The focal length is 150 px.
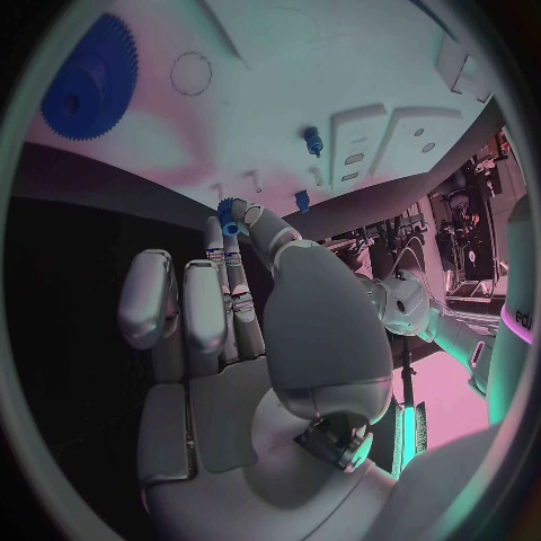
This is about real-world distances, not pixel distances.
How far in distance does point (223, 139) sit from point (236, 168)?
1.46 inches

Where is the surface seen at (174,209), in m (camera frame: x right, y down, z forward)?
(-0.127, -0.067, 0.182)

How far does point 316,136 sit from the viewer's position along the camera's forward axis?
0.360ft

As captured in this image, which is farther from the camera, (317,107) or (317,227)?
(317,227)

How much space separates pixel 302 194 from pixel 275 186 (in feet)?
0.159

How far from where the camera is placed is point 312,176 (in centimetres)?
18.3

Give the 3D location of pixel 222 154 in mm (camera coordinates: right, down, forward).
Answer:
(-39, -82, 117)

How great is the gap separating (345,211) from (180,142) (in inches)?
14.34

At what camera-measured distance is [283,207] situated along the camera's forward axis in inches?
10.04

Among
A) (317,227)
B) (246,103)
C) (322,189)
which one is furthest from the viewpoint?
(317,227)

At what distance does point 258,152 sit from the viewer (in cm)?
12.7

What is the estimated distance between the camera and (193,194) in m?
0.156

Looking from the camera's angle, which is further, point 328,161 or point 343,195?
point 343,195

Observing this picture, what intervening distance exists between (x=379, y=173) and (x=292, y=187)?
138 mm

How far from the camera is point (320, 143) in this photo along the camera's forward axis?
11.0cm

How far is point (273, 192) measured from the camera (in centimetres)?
20.2

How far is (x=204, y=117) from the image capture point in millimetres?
80

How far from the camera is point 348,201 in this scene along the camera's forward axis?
0.285m

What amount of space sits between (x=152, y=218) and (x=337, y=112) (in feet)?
0.799

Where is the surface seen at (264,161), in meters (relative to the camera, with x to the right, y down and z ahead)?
(-0.002, -0.088, 0.140)

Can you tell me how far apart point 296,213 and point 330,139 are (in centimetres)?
17.8

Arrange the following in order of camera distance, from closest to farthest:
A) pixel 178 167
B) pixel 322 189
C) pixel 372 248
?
pixel 178 167 → pixel 322 189 → pixel 372 248

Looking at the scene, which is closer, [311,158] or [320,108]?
[320,108]
